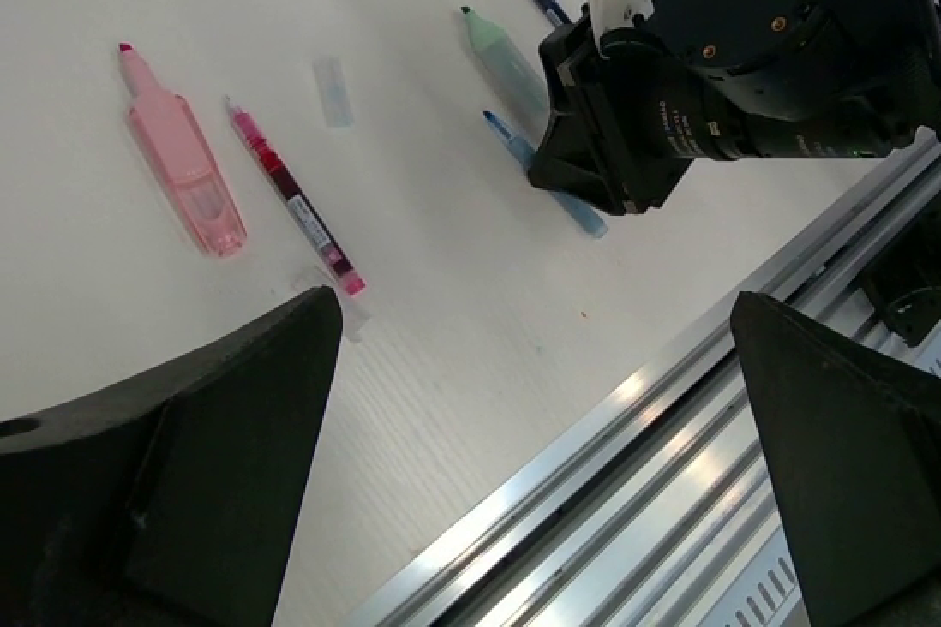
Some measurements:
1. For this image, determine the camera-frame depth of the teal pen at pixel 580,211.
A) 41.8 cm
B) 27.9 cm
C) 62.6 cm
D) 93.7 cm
A
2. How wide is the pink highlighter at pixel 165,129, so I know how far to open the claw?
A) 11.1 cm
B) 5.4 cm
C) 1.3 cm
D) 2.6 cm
D
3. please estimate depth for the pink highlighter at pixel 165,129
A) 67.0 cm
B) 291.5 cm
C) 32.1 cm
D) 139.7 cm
C
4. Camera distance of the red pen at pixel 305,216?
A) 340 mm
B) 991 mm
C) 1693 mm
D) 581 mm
A
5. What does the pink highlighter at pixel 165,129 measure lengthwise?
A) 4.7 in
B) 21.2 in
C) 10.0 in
A
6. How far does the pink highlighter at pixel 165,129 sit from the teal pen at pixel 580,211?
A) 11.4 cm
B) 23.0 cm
B
